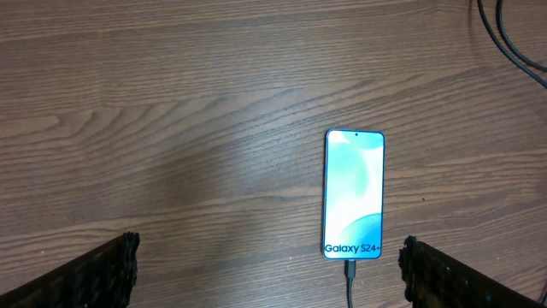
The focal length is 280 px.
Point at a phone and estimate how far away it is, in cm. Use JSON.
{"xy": [354, 151], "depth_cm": 34.0}
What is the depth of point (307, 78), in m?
0.344
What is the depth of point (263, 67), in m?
0.336
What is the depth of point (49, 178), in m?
0.300
